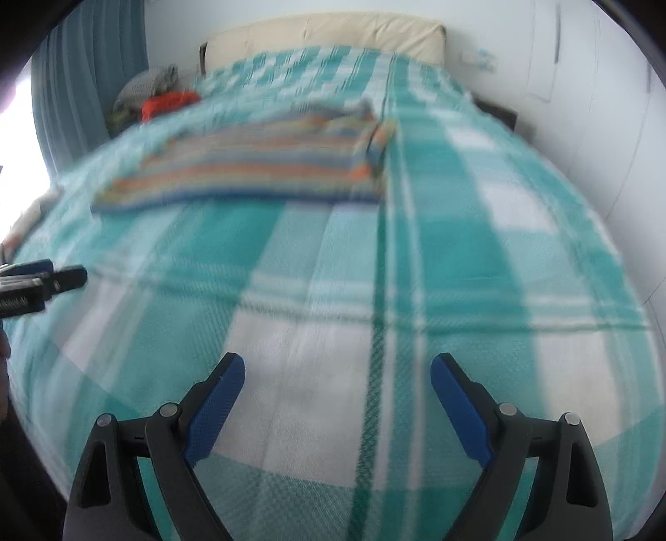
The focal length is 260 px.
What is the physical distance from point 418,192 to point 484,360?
154 millimetres

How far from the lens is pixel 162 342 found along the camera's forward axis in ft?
0.384

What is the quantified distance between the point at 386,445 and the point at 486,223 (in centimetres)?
17.7

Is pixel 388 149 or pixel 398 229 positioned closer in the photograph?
pixel 398 229

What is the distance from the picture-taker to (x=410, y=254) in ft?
0.524

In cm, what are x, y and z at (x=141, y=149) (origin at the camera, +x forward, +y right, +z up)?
(39.4, -44.0, 31.0)

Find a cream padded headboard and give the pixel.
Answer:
(328, 35)

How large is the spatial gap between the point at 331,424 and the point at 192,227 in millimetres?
177

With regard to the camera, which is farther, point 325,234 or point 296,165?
point 296,165

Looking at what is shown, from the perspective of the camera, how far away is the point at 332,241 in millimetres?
165

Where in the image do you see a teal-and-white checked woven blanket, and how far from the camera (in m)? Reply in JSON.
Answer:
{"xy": [333, 258], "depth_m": 0.156}

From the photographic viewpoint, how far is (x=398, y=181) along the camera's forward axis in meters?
0.220

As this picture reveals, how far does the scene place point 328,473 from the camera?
0.083 m

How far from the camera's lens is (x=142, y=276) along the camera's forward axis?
148 millimetres

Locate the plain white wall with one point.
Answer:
(583, 124)

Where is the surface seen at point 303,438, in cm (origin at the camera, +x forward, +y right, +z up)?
(9.2, -1.3, -6.3)

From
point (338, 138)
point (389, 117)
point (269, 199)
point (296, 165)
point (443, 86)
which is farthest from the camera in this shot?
point (443, 86)

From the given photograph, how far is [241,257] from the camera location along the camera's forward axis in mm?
157

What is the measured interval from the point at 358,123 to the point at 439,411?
0.352 meters

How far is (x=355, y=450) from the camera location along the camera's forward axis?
8.9cm
